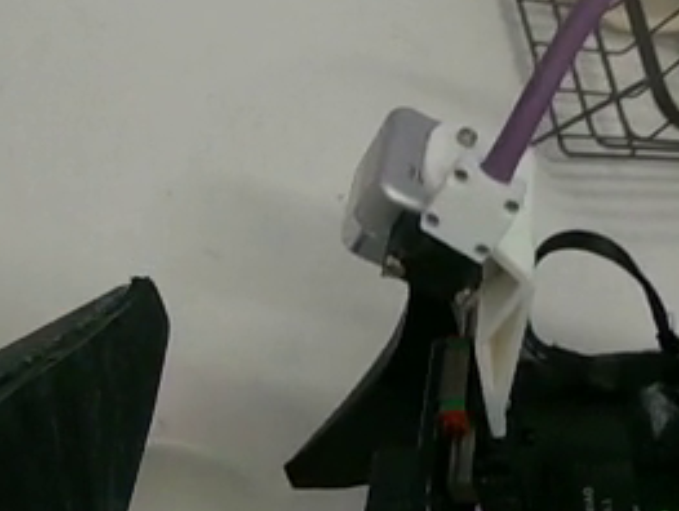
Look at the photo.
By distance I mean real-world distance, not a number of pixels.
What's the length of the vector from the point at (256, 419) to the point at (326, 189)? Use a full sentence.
The point at (256, 419) and the point at (326, 189) are 11.9 centimetres apart.
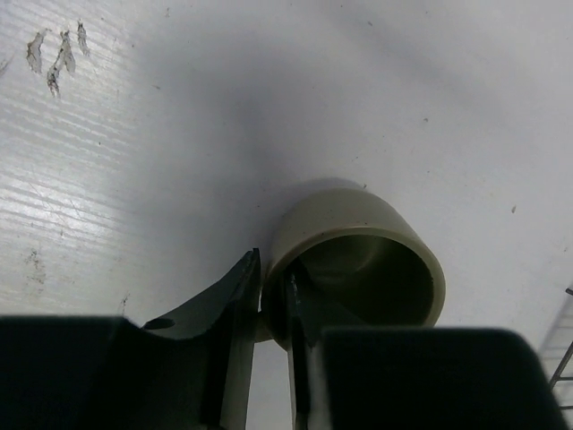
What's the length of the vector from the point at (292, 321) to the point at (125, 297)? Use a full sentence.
The point at (292, 321) and the point at (125, 297) are 11.1 centimetres apart.
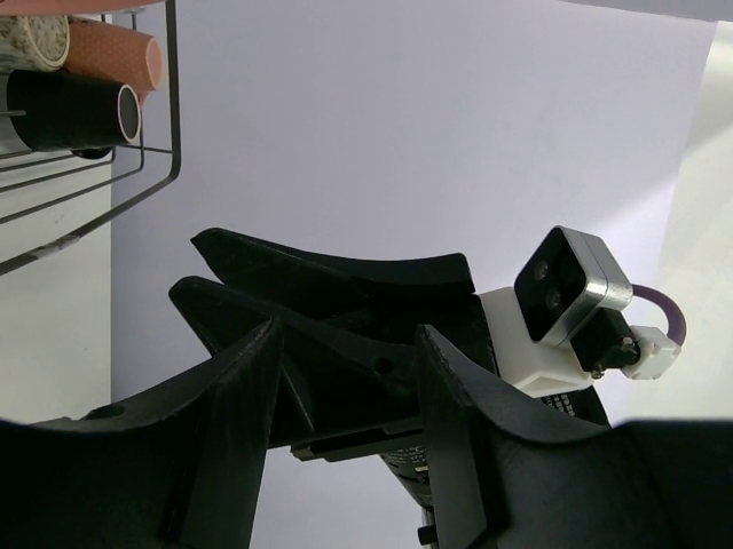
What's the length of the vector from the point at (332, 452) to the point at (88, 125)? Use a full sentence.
The point at (332, 452) and the point at (88, 125) are 34.2 centimetres apart.
